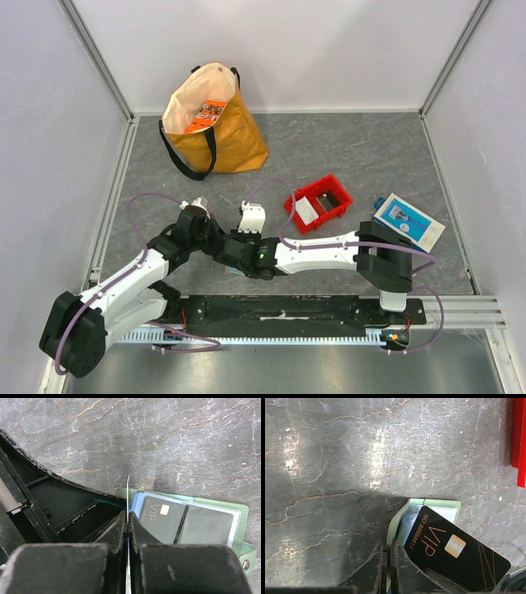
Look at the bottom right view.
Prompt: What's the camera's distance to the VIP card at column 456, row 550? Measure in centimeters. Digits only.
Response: 12.6

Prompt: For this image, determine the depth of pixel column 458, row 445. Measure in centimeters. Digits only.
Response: 23.4

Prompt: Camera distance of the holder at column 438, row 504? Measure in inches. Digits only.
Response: 9.4

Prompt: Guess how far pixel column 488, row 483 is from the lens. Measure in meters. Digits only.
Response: 0.292

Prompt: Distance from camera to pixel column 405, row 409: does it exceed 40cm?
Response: no

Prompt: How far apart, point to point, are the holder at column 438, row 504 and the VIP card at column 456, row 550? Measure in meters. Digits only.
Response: 0.116

